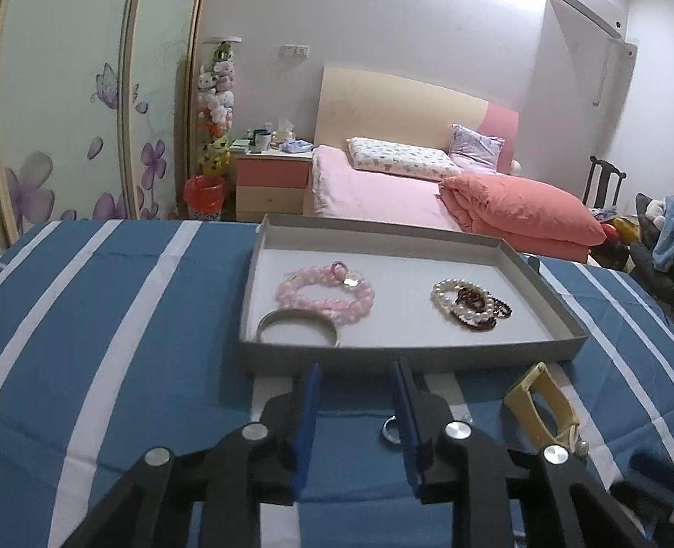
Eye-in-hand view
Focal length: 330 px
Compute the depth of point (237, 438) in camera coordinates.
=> Looks like 7.0 centimeters.
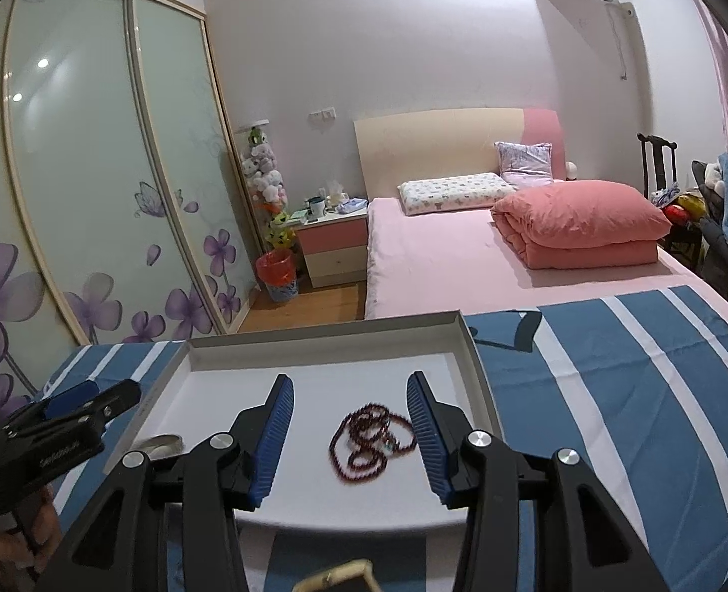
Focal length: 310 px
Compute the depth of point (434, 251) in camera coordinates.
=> Looks like 123.8 centimeters.
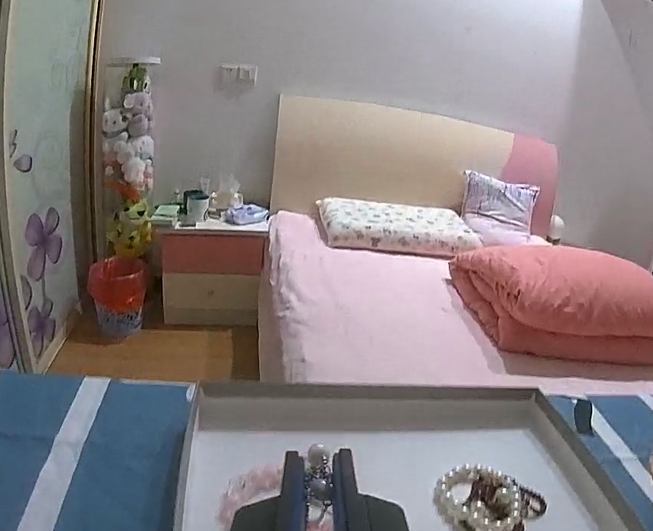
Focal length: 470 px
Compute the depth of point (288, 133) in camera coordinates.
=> Looks like 208.1 centimeters.
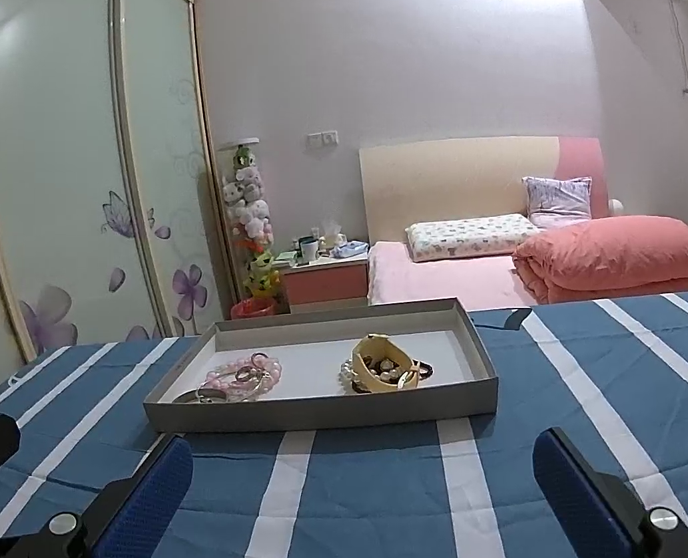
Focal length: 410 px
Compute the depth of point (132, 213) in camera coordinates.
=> Looks like 157.1 centimeters.
